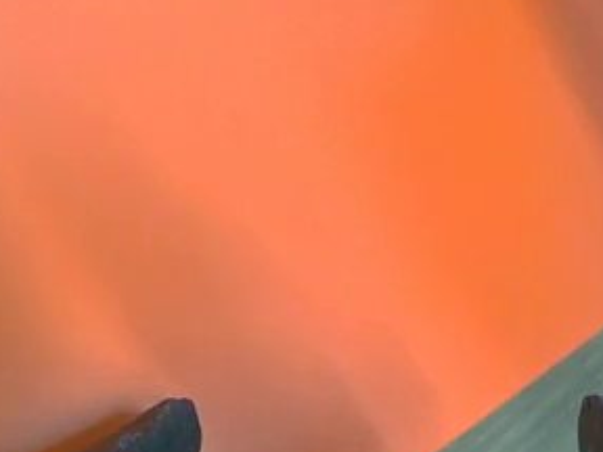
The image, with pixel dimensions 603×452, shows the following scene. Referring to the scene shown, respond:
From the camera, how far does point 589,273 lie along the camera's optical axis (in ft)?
0.739

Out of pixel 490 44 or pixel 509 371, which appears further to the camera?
pixel 490 44

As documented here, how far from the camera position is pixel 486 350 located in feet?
0.649

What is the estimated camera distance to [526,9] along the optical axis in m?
0.249

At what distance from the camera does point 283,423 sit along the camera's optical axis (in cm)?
16.8

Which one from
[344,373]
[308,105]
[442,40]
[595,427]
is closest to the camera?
[595,427]

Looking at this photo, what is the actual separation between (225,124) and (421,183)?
52mm

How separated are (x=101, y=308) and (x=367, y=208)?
0.068 m

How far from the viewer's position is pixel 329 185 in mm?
193

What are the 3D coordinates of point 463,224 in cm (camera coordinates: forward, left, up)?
(20.8, -4.2, 0.0)

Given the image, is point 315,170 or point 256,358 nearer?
point 256,358

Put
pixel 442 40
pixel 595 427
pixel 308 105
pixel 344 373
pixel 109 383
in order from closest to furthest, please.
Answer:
pixel 595 427 < pixel 109 383 < pixel 344 373 < pixel 308 105 < pixel 442 40

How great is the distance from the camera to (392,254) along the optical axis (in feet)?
0.638

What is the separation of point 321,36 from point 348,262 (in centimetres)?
5.8

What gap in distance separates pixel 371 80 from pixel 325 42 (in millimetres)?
15

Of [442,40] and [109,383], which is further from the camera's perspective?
[442,40]

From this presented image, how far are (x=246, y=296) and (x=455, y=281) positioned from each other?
56 millimetres

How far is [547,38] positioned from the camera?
9.80 inches

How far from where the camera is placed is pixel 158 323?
16.4 centimetres

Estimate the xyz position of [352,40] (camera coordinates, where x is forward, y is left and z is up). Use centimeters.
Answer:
(21.2, -1.3, 4.6)

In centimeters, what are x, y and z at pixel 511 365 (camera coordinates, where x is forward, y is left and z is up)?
(20.0, -5.3, -3.5)

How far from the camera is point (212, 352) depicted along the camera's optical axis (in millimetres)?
166
